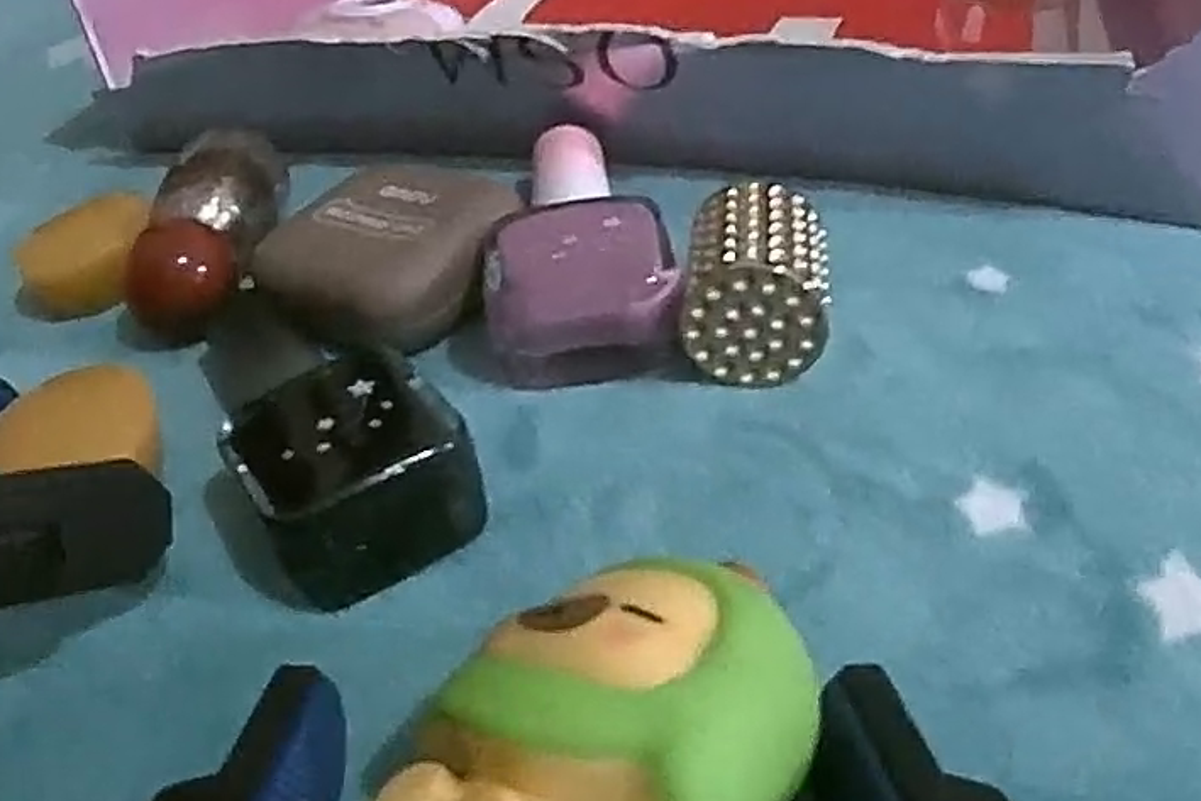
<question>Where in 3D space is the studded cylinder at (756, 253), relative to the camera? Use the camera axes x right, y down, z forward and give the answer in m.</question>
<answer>(0.030, -0.029, 0.171)</answer>
